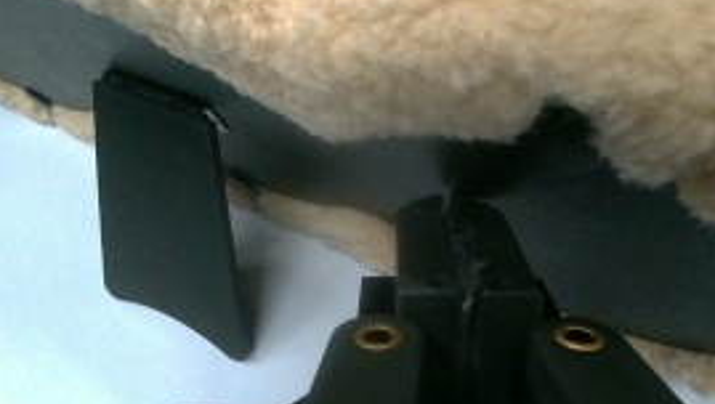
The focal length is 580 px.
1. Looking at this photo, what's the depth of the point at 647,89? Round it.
About 2 in from the camera.
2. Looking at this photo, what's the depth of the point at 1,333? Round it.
About 7 in from the camera.
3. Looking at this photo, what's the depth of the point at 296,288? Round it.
About 7 in from the camera.
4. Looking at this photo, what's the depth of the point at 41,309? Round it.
About 7 in from the camera.
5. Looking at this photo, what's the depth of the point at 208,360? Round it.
About 6 in from the camera.
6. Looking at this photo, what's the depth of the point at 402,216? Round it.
About 4 in from the camera.
